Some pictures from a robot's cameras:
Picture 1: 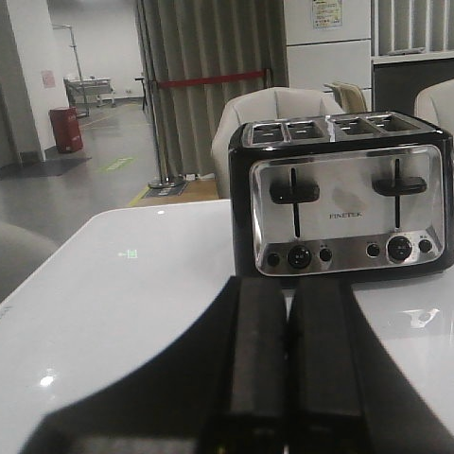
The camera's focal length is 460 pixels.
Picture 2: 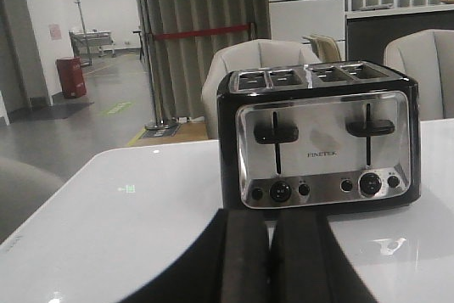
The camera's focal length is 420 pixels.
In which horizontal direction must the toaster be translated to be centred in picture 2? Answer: left
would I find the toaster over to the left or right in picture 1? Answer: right
